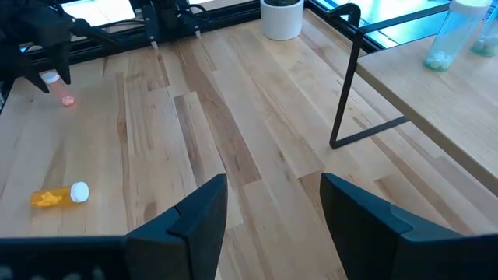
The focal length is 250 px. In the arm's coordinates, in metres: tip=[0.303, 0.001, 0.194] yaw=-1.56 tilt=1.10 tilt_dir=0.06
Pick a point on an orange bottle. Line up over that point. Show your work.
Orange bottle: pixel (66, 195)
Going straight down, the gripper lands: below the image
Gap right in the image ≈ -0.280 m
Gap up in the image ≈ 0.110 m
Image right, in the arm's axes = (cos(yaw), sin(yaw)) = (cos(-1.56), sin(-1.56)) = (0.011, -1.000)
Image up, in the arm's axes = (-sin(yaw), cos(yaw)) = (1.000, 0.011)
Move = gap right × image right + gap up × image up = -0.280 × (0.011, -1.000) + 0.110 × (1.000, 0.011) = (0.107, 0.281) m
New position = tip + move = (0.303, 0.001) + (0.107, 0.281) = (0.410, 0.282) m
Distance to move = √(0.107² + 0.281²) = 0.301 m
Lined up already (within 0.02 m)? 0.301 ≥ 0.02, so no
